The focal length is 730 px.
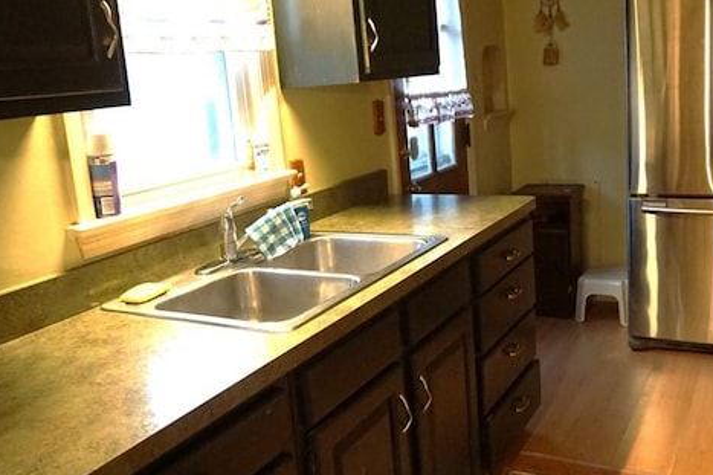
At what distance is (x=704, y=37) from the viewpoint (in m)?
2.95

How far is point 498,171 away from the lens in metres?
4.13

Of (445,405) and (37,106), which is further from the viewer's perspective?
(445,405)

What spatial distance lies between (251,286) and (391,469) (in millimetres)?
587

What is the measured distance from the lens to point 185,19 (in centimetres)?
191

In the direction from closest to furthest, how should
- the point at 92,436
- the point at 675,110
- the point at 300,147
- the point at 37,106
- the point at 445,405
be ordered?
the point at 92,436 → the point at 37,106 → the point at 445,405 → the point at 300,147 → the point at 675,110

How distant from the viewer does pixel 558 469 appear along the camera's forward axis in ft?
8.15

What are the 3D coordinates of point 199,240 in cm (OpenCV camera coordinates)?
(-43, 1, 199)

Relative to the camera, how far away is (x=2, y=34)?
120 centimetres

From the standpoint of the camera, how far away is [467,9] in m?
3.71

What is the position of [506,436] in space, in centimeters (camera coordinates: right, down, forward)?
(49, 65, 240)

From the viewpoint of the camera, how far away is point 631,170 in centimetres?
325

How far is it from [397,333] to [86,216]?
2.54 ft

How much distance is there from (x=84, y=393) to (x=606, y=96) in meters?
3.46

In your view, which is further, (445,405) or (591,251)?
(591,251)

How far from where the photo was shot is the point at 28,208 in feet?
5.11

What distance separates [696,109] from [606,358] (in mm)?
1178

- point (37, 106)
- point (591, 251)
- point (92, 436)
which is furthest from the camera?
point (591, 251)

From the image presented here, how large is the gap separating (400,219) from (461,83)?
1.42 metres

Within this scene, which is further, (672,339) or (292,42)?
(672,339)

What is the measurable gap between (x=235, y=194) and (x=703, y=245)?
214 centimetres

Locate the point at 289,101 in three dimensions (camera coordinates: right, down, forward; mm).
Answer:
(-220, -445, 2372)

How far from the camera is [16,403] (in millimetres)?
1213
